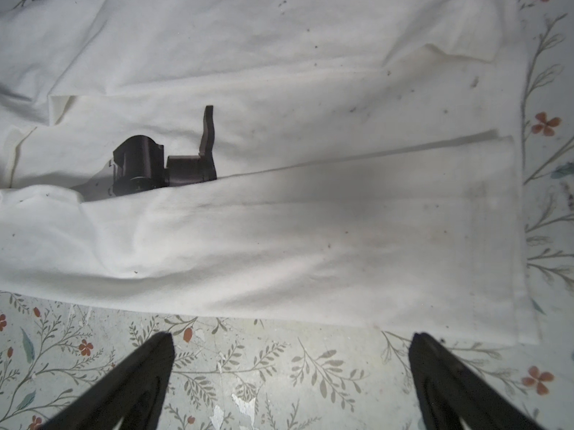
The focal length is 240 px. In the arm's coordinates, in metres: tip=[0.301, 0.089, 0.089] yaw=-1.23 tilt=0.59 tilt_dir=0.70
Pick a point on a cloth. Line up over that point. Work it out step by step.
Cloth: at (349, 77)
Going straight down, the gripper lands at: (315, 294)
Error right in the image ≈ 0.026 m
Error up in the image ≈ 0.140 m
Image right, in the arm's axes = (cos(yaw), sin(yaw)) = (cos(-1.23), sin(-1.23)) = (0.334, -0.942)
Image up, in the arm's axes = (-sin(yaw), cos(yaw)) = (0.942, 0.334)
Move = error right × image right + error up × image up = 0.026 × (0.334, -0.942) + 0.140 × (0.942, 0.334) = (0.141, 0.022) m
New position = tip + move = (0.301, 0.089) + (0.141, 0.022) = (0.442, 0.111) m
Length of the move = √(0.141² + 0.022²) = 0.143 m
Lined up already (within 0.02 m)? 0.143 ≥ 0.02, so no
